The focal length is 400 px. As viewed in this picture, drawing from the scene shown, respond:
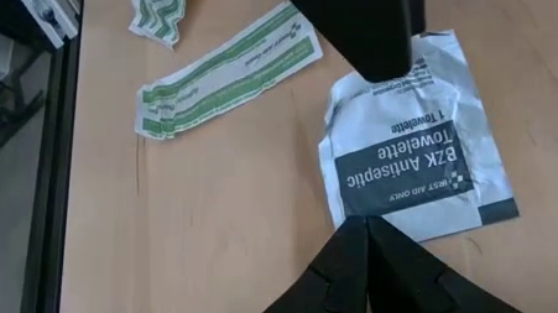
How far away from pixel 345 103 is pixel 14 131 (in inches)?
5.50

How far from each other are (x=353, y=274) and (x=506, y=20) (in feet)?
0.222

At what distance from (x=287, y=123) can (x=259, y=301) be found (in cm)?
4.7

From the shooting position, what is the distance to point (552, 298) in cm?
6.7

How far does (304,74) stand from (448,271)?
0.220 ft

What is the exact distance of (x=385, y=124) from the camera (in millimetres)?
95

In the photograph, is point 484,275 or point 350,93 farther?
point 350,93

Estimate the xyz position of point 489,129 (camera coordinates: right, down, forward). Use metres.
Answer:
(0.047, -0.006, 0.084)

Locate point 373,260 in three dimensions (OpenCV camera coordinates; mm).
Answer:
(20, 22, 84)

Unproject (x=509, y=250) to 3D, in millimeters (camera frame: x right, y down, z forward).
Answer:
(46, 19, 74)

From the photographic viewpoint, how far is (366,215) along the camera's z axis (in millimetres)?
91

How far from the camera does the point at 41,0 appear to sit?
19.4cm

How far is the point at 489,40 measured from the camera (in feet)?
0.290

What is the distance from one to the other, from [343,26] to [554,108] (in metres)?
0.047

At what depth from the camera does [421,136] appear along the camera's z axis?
0.089 m

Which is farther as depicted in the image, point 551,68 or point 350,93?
point 350,93

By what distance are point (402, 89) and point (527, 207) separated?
4.0cm

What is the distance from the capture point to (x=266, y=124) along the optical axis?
4.44 inches

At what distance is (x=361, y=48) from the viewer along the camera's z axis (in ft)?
0.282

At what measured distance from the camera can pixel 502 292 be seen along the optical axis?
2.84 inches
